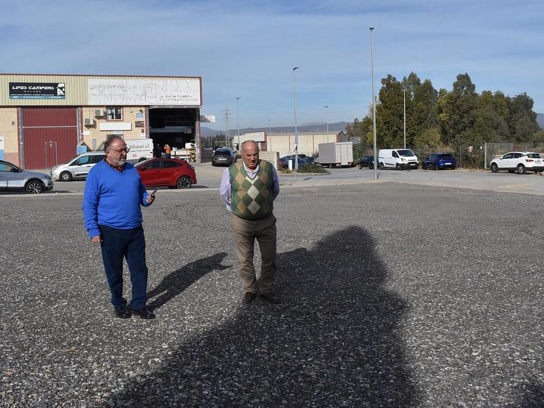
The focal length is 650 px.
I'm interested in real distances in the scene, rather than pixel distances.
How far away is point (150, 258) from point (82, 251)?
1.40m

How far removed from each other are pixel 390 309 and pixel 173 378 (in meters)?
2.83

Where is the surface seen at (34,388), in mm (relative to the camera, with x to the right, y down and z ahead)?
(-1727, 1343, 4671)

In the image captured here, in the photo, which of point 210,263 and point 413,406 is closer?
point 413,406

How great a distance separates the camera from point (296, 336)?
593cm

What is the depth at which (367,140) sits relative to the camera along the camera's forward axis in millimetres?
69888

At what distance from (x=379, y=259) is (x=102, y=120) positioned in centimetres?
4840

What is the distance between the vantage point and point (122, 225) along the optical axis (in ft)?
20.3

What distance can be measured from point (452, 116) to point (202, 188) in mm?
46762

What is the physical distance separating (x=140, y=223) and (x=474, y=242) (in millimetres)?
7152

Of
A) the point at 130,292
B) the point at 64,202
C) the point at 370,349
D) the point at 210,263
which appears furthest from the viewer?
the point at 64,202

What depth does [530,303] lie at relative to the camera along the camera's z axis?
7178 mm

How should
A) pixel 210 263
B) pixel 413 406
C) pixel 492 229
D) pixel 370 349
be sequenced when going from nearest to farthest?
pixel 413 406
pixel 370 349
pixel 210 263
pixel 492 229

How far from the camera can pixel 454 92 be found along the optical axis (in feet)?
223

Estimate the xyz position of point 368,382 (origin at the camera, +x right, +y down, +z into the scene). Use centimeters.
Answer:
(71, 132, 482)

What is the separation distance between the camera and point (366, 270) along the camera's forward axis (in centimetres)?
903

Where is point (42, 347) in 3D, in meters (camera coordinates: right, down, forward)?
(-2.01, 1.25, 5.62)

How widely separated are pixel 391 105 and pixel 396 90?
1.56 metres

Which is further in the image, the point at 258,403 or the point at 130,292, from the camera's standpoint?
the point at 130,292

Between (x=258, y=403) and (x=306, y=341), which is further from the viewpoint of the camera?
(x=306, y=341)

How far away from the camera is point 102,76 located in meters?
54.6

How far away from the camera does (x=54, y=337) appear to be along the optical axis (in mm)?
5917

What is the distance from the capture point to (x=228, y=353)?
5.45 meters
